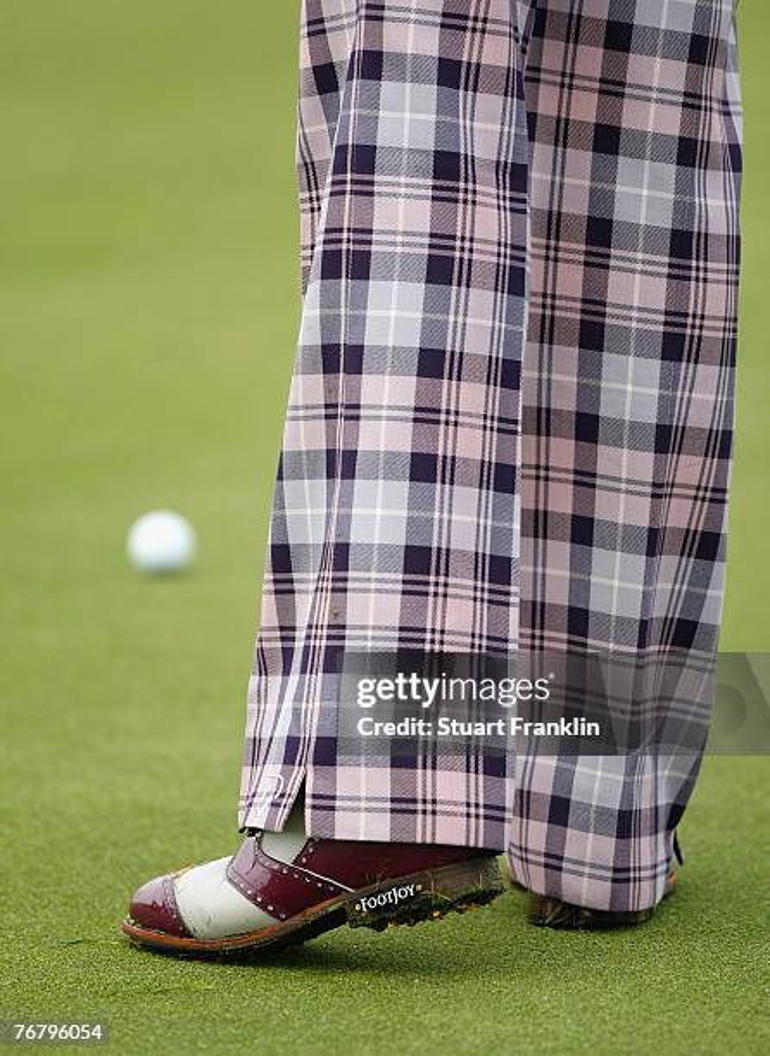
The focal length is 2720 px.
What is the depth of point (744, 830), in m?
2.584
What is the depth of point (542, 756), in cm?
227.4
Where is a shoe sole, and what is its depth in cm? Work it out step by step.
Position in the image: (349, 910)
Endpoints: (135, 944), (501, 882)
Size in the image = √((501 − 135)² + (944 − 882)²) = 371 px
True size ≈ 27.9 cm
Distance = focal length × true size / size in the image = 2720 × 27.9 / 371 = 204.5 cm
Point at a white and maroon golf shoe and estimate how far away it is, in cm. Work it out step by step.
Position in the image: (306, 892)
Endpoints: (123, 924), (496, 868)
Size in the image = √((496 − 123)² + (924 − 868)²) = 377 px
True size ≈ 28.6 cm
Distance = focal length × true size / size in the image = 2720 × 28.6 / 377 = 206.3 cm
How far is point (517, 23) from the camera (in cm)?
210.2
